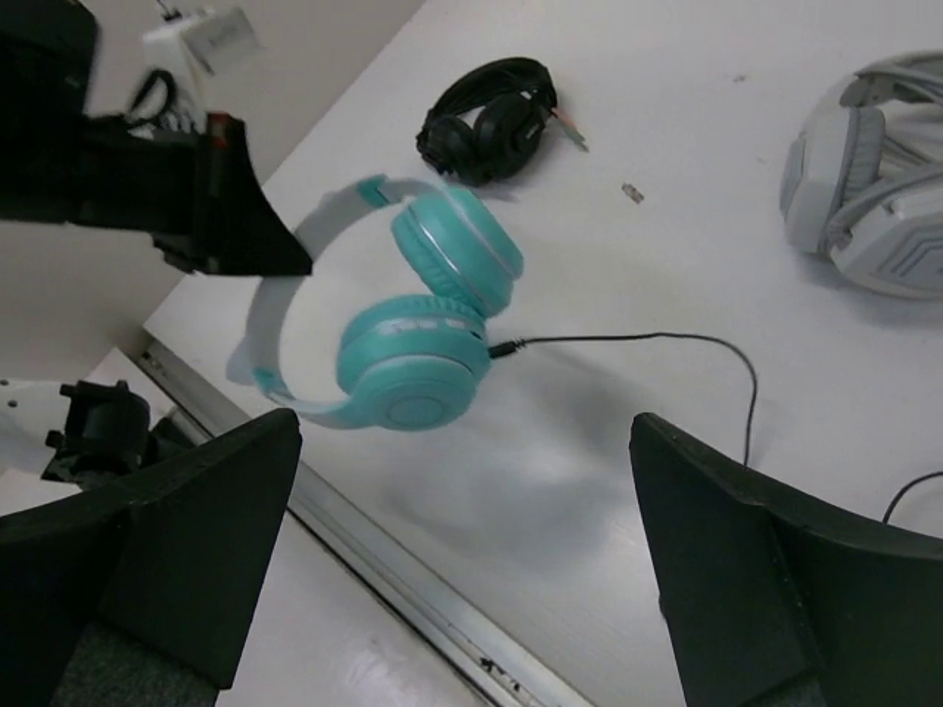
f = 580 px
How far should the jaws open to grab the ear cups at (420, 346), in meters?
roughly 0.083 m
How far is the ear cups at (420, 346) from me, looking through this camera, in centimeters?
Maybe 30.0 cm.
